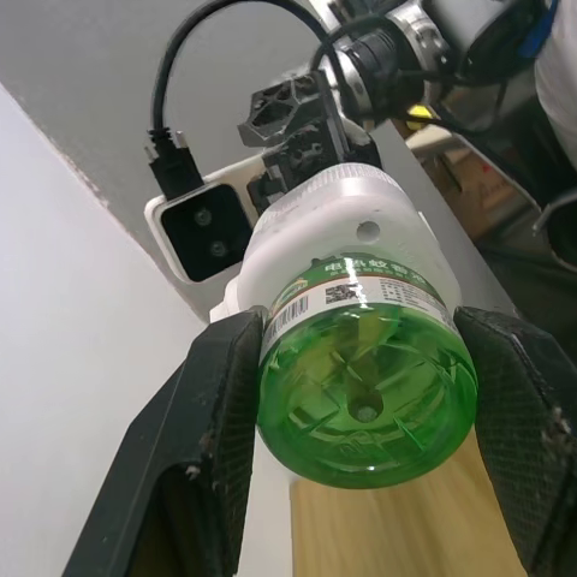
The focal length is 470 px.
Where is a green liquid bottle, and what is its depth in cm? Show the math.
Position in the image: (367, 381)
Opposite edges: (261, 366), (474, 377)
Span in the image = √((474 − 261)² + (377 − 366)²) = 213 px
Physical span ≈ 3.7 cm
Distance = focal length × physical span / span in the image = 470 × 3.7 / 213 = 8.2 cm
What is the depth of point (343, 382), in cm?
8.4
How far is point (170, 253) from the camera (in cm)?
22.3
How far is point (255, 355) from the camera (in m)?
0.086
